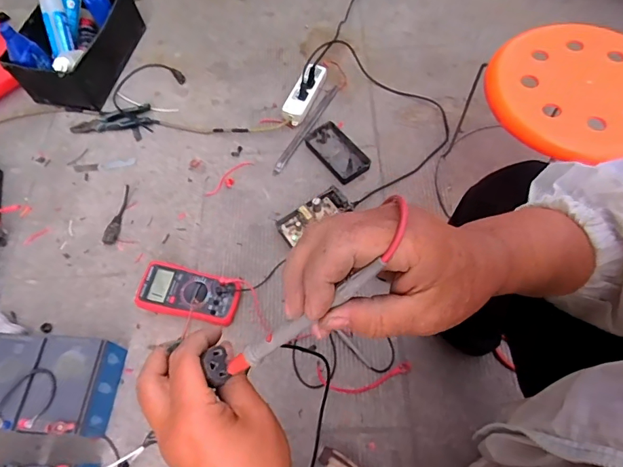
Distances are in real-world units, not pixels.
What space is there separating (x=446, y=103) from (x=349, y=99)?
232mm

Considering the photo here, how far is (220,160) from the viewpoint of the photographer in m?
1.001

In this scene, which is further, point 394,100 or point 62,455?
point 394,100

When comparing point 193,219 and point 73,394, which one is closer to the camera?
point 73,394

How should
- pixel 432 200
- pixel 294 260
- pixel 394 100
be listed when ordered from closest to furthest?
1. pixel 294 260
2. pixel 432 200
3. pixel 394 100

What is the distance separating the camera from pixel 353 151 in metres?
0.975

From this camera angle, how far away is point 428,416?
2.427ft

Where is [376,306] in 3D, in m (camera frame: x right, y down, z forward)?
(0.034, 0.039, 0.232)

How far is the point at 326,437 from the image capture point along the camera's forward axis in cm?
72.7

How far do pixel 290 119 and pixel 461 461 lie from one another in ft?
2.507

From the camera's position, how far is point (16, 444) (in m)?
0.751

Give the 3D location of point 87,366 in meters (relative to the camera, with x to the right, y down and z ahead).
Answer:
(-0.367, 0.218, 0.717)

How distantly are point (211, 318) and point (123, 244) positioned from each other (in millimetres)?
271

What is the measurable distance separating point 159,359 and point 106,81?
99.2cm

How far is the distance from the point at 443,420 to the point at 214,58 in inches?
39.80

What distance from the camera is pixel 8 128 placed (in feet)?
3.497

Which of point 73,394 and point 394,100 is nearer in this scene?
point 73,394

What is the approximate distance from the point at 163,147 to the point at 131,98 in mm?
180

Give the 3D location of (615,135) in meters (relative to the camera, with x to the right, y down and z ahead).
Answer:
(0.444, -0.143, 0.638)

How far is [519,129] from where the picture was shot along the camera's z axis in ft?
2.163

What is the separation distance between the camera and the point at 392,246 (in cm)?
21.7

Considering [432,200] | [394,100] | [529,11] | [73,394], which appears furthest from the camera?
[529,11]

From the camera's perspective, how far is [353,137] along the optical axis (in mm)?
1010
